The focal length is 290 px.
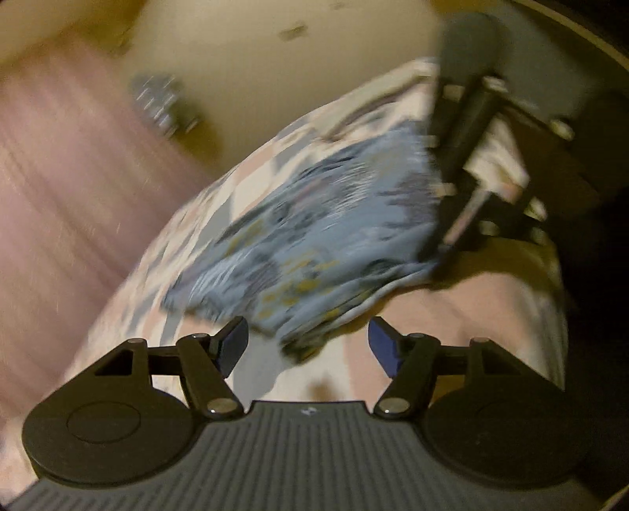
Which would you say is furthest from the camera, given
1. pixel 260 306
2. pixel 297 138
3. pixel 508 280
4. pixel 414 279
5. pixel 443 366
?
pixel 297 138

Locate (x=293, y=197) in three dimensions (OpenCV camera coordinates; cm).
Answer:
(-2.0, -6.5, 35.1)

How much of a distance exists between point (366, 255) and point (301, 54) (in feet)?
6.145

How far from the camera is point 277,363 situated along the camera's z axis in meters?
0.184

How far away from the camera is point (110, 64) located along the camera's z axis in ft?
5.779

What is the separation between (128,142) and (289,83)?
1307 millimetres

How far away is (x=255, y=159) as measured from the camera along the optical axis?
818 mm

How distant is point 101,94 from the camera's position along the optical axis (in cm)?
169.2

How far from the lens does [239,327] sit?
4.87 inches

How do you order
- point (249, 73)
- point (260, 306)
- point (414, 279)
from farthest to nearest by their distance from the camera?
point (249, 73)
point (260, 306)
point (414, 279)

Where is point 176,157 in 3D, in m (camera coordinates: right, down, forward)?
(-1.105, -0.771, 2.149)

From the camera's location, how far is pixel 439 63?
116 mm

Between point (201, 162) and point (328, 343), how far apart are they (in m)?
2.547

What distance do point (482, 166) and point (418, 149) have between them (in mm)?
76

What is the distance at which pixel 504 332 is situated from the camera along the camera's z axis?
0.352 ft

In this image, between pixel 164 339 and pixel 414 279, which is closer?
pixel 414 279

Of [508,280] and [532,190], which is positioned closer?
[532,190]

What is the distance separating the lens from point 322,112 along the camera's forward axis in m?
0.883

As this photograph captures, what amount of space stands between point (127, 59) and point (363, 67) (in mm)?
2185

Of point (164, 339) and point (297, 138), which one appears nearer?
point (164, 339)

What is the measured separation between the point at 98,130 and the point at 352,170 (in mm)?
2293

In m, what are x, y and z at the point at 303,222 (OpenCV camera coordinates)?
(-0.007, -0.030, 0.298)

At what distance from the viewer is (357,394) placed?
13.1 cm
